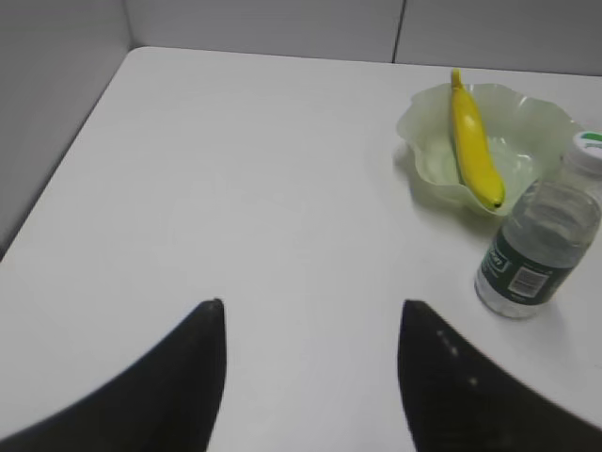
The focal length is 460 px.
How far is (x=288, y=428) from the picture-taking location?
0.331 metres

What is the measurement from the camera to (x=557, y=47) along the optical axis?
0.674 metres

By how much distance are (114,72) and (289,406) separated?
51.1 cm

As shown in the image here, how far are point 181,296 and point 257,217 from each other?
4.39 inches

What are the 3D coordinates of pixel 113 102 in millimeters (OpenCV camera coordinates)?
(-240, -137, 595)

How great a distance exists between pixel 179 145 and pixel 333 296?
0.264 m

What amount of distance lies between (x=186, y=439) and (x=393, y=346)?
31.4 cm

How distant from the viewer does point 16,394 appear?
0.338 meters

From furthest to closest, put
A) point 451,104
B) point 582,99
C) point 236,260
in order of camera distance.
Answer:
point 582,99 → point 451,104 → point 236,260

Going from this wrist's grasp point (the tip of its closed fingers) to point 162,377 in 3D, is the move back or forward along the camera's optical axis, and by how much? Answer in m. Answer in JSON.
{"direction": "back", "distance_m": 0.039}

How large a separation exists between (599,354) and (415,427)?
0.361 meters

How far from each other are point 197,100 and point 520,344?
464mm

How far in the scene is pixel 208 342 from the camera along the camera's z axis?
100mm

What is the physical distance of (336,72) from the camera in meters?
0.670

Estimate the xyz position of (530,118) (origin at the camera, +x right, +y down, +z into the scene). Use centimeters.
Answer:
(27.0, -10.7, 54.8)

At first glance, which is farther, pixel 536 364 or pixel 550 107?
pixel 550 107

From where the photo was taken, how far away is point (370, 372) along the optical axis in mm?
363

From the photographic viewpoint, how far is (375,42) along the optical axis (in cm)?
68.1

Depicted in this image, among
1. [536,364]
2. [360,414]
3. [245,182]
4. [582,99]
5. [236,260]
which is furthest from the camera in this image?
[582,99]

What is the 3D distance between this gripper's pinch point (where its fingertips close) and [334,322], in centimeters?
27.9

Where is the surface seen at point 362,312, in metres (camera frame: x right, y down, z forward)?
(0.053, 0.089, 0.400)

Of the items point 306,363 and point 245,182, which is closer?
point 306,363

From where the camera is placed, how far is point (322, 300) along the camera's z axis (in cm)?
40.5

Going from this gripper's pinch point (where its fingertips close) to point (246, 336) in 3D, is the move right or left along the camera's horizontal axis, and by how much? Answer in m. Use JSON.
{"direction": "left", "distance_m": 0.047}

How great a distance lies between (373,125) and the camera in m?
0.587

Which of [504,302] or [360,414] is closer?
[360,414]

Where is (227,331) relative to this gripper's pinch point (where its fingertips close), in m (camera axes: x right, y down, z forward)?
(-0.063, 0.065, 0.260)
